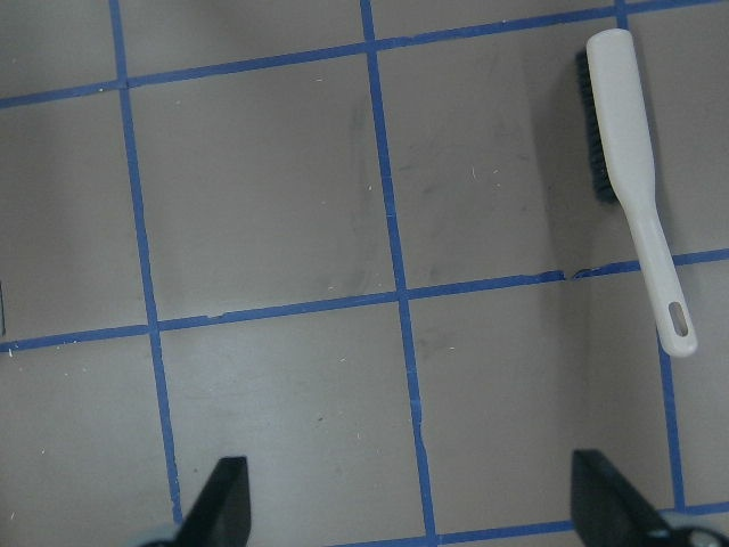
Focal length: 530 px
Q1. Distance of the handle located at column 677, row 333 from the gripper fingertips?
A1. Something like 339 mm.

